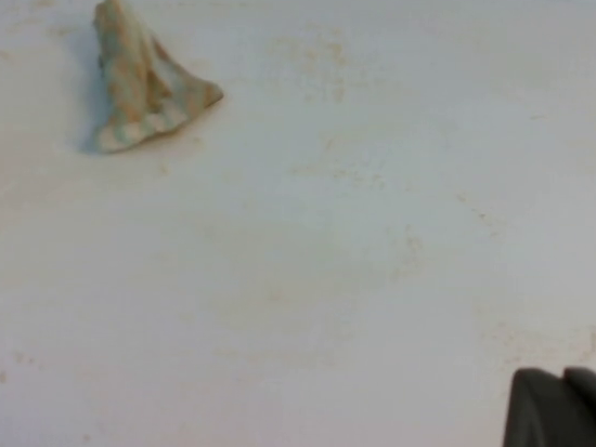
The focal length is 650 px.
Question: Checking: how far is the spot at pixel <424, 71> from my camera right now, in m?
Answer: 0.444 m.

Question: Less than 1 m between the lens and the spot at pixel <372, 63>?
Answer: Yes.

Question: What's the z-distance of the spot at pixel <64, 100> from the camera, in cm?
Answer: 41.0 cm.

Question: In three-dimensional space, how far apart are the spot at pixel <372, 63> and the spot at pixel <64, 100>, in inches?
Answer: 7.9 in.

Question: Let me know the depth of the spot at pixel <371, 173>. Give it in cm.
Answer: 37.7 cm.

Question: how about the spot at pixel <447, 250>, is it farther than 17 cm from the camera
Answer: Yes.

